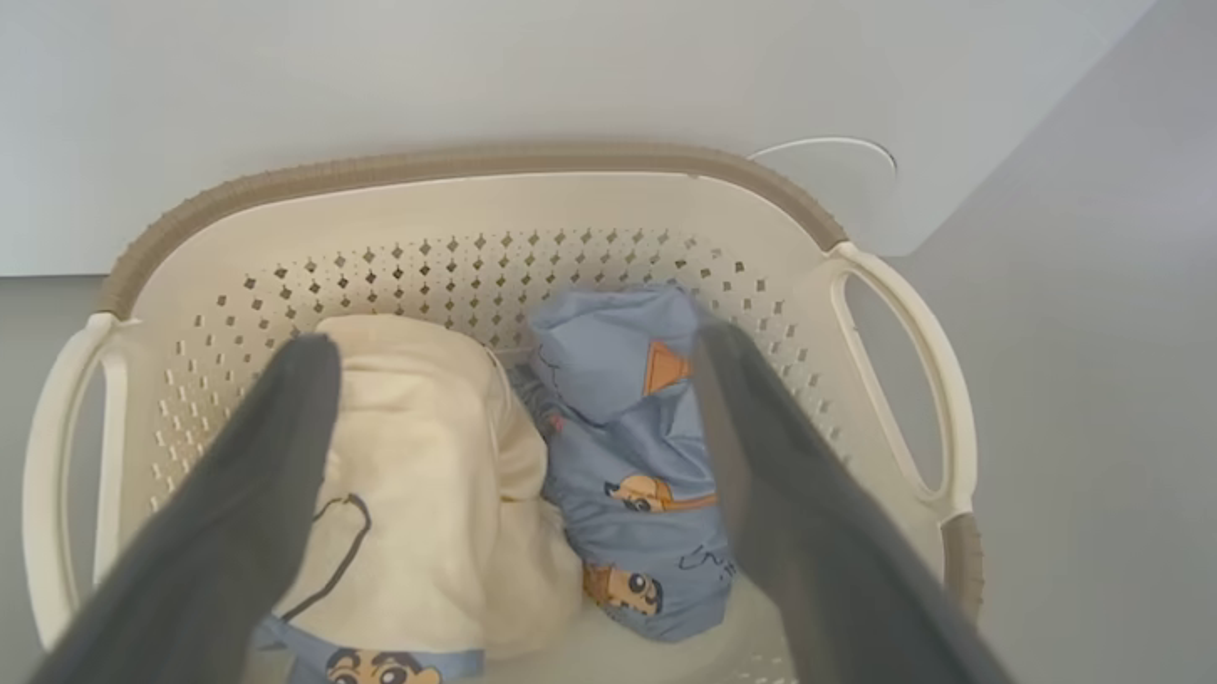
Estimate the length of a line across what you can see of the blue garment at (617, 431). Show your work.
Actual size: about 15.4 cm
Edge pixels: (598, 292), (646, 635)
Apparent size = sqrt((646 - 598)^2 + (635 - 292)^2) = 346 px
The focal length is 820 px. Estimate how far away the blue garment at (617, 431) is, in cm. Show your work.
Distance from the camera = focal length * actual size / apparent size = 820 * 15.4 / 346 = 36.5 cm
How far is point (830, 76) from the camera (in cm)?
34.1
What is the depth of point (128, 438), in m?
0.28
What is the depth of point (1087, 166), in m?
0.59
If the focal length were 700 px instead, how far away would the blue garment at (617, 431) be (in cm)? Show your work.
Distance from the camera = focal length * actual size / apparent size = 700 * 15.4 / 346 = 31.2 cm
